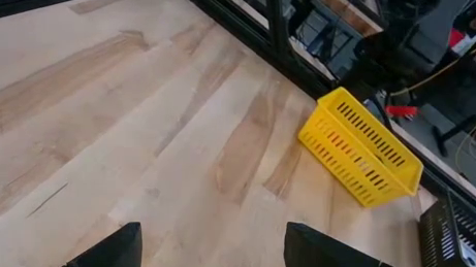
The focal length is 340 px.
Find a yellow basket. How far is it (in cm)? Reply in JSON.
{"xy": [345, 136], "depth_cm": 39.0}
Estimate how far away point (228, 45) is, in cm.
49.7
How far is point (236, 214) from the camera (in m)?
0.293
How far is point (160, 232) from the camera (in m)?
0.242
